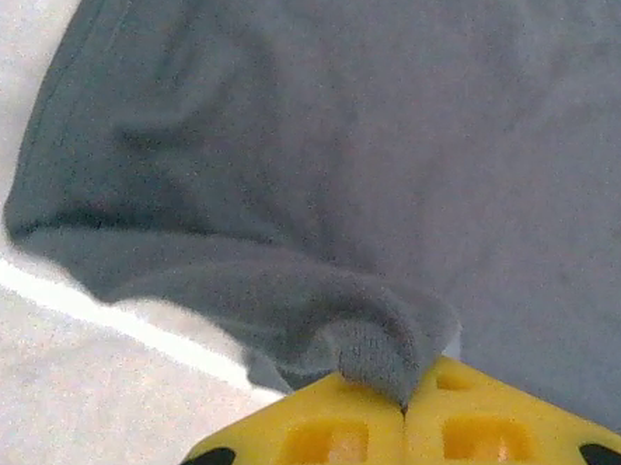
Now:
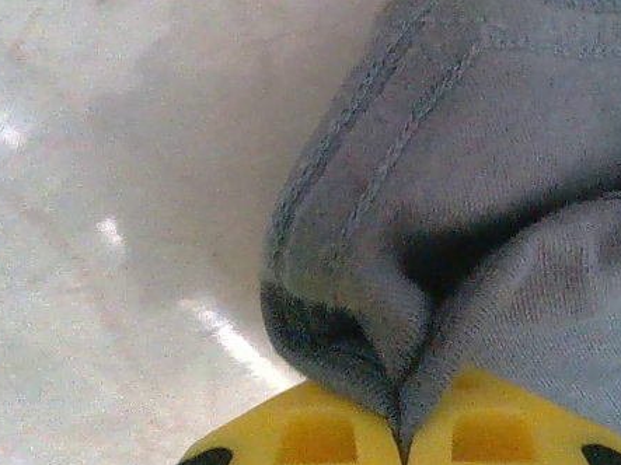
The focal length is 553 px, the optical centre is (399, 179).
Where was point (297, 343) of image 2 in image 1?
moved
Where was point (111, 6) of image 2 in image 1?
out of view
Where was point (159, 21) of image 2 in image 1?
out of view
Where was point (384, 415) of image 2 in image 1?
on the gripper
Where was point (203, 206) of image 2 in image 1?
out of view
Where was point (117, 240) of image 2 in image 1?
out of view
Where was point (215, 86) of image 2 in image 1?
out of view
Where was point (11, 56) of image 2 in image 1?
out of view
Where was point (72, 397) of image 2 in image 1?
out of view
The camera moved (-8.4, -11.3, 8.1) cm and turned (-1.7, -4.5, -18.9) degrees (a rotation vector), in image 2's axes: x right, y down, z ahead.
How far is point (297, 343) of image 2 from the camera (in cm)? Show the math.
Same point in image 1: it moved, so can't triangulate
Estimated depth ~ 8.9 cm
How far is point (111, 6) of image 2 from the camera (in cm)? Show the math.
Same point in image 1: out of view, so can't triangulate
Estimated depth ~ 7.4 cm
